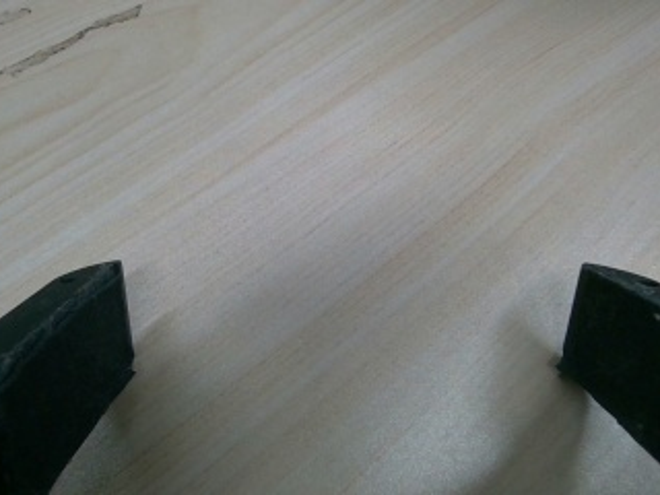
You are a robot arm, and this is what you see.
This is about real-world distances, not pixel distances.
Point x=359, y=56 to point x=582, y=419, how far? No need to be exact.
Answer:
roughly 5 inches
Point x=97, y=209 to point x=578, y=205, how far? No need to be exact.
Answer:
roughly 5 inches
Point x=450, y=258 to point x=405, y=40, how far? No need to be exact.
Answer:
roughly 3 inches
distance camera point x=97, y=209
No need to be exact.
Answer:
roughly 5 inches
Estimate depth: the bare counter at x=335, y=155. No need to be exact.
Answer:
roughly 5 inches
Check whether point x=578, y=205 lies at a greater depth than point x=359, y=56.
Answer:
no
Is it point x=582, y=419 or point x=405, y=40 that's farther from the camera?
Answer:
point x=405, y=40
